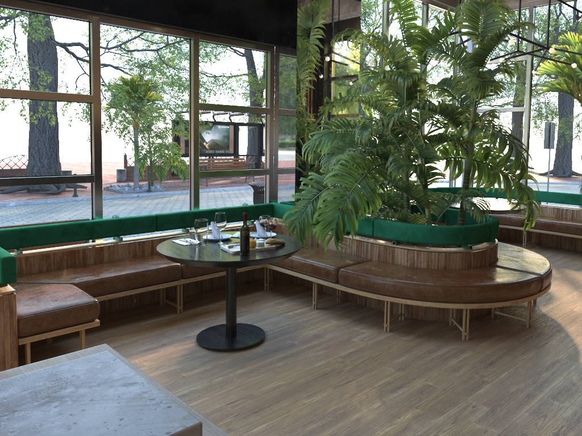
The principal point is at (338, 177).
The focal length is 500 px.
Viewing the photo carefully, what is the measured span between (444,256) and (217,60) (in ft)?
10.0

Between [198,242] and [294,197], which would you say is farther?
[294,197]

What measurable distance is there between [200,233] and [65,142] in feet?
5.27

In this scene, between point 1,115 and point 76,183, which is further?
point 76,183

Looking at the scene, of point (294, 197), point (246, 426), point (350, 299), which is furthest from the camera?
point (294, 197)

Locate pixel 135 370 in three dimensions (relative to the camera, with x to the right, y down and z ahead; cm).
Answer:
(-46, 43, 114)

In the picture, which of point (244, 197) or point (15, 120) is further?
point (244, 197)

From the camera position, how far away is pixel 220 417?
9.34 ft

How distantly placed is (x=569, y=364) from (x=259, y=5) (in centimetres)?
449

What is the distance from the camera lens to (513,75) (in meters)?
5.15

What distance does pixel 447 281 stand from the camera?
401 centimetres

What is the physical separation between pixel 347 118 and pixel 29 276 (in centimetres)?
368

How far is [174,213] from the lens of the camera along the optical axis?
4.86 metres

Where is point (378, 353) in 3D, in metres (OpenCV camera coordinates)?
(0.29, 1.31, 3.73)

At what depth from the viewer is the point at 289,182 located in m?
5.70

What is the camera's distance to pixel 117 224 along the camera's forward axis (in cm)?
448

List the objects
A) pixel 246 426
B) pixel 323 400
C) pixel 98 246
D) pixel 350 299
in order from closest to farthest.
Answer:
pixel 246 426 < pixel 323 400 < pixel 98 246 < pixel 350 299

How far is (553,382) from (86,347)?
332cm

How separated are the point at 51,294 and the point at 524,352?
3.44 metres

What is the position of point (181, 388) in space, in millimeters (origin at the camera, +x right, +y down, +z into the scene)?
(-986, 1324, 3165)

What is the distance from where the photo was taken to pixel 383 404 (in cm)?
302

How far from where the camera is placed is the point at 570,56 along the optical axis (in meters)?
7.60

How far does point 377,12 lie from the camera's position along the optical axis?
279 inches
